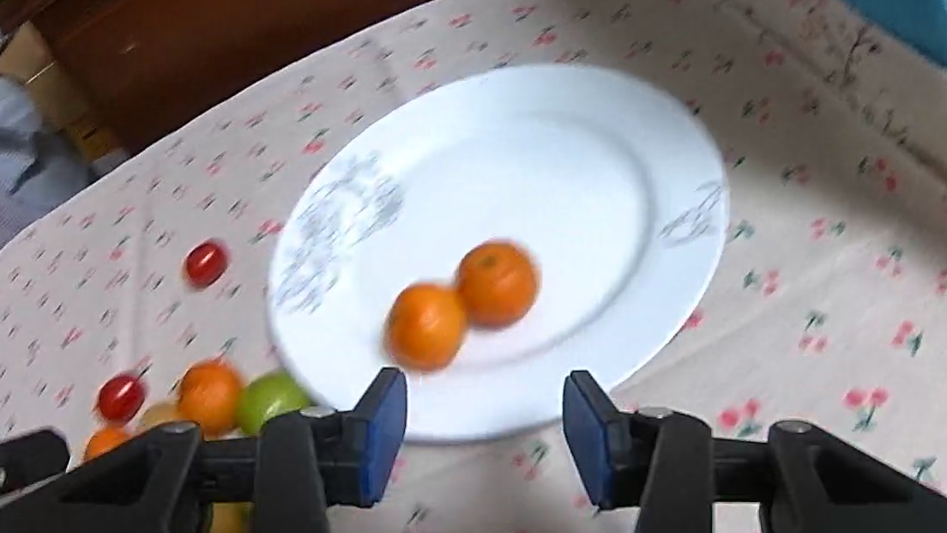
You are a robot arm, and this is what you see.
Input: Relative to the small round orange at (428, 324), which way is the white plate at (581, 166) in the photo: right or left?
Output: right
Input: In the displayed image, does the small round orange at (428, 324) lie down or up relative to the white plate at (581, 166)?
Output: down
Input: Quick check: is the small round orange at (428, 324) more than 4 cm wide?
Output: nope
